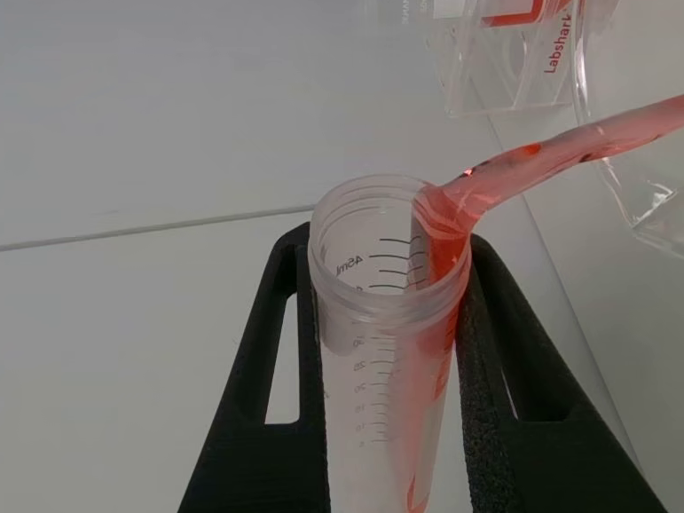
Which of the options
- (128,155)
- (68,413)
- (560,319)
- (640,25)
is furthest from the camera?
(128,155)

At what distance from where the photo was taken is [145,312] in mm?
351

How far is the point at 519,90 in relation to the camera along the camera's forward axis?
0.32m

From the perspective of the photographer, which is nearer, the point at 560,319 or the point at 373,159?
the point at 560,319

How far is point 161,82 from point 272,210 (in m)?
0.16

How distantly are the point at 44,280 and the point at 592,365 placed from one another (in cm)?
35.2

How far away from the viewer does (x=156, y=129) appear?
1.408 feet

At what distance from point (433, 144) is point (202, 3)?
250 millimetres

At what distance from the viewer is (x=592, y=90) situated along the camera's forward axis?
0.32 m

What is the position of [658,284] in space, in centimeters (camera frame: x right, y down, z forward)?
(17.4, 1.5, 31.2)

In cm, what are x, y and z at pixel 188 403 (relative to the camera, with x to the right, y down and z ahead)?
(-8.8, 8.4, 32.4)

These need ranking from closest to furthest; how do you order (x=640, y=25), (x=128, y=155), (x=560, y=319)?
(x=640, y=25), (x=560, y=319), (x=128, y=155)

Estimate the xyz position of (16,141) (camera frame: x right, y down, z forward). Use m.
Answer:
(-0.240, -0.085, 0.421)

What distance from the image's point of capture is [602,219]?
35.9 centimetres

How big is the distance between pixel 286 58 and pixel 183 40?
0.09 m

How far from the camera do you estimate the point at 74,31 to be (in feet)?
1.60

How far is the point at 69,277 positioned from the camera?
1.184ft

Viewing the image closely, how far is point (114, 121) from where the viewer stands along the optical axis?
433 millimetres

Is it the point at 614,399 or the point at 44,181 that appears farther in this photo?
the point at 44,181

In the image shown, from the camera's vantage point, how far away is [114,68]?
46.5 centimetres

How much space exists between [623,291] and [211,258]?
0.26 m
